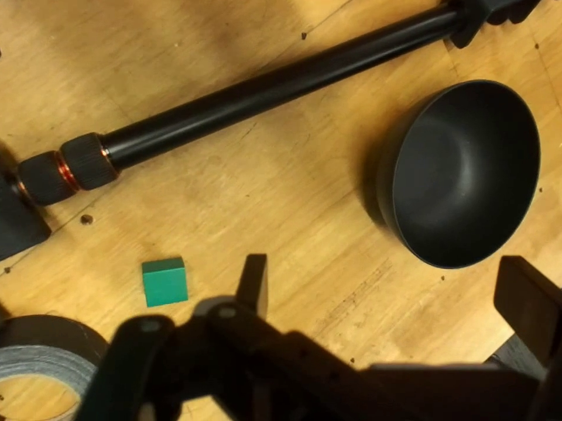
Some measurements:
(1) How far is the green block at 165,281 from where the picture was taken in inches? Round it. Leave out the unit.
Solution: 14
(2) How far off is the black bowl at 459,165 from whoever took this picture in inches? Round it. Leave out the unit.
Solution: 18
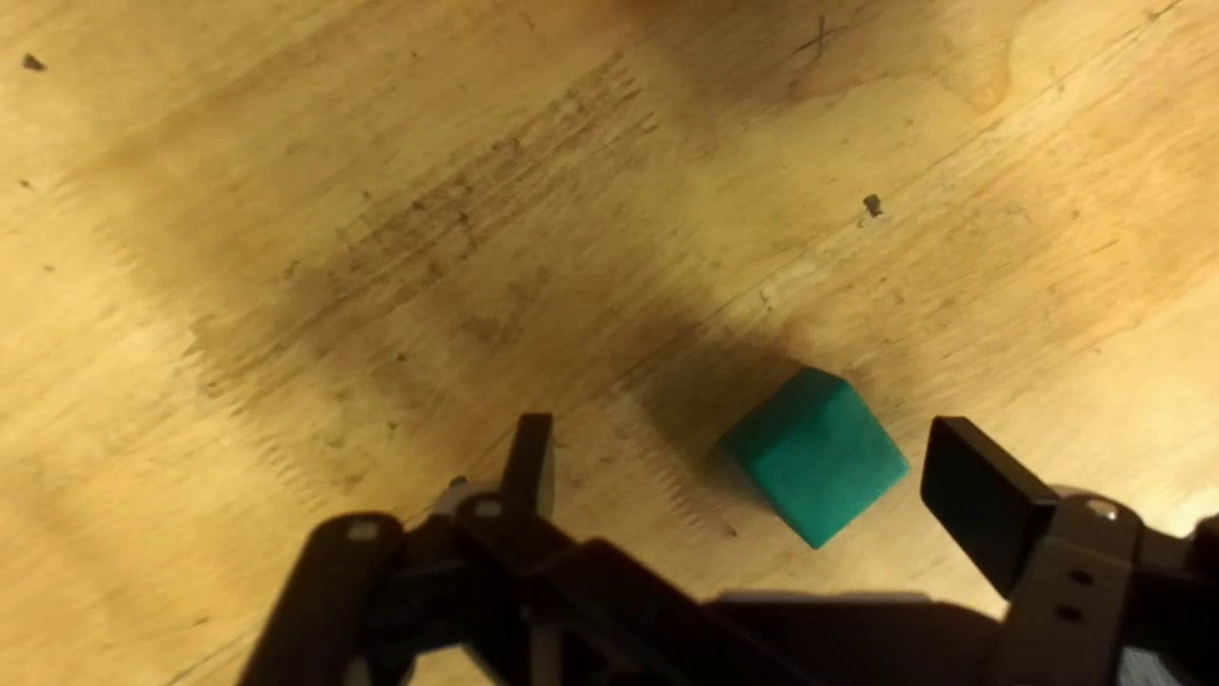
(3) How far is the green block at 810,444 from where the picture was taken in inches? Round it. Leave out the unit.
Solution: 7
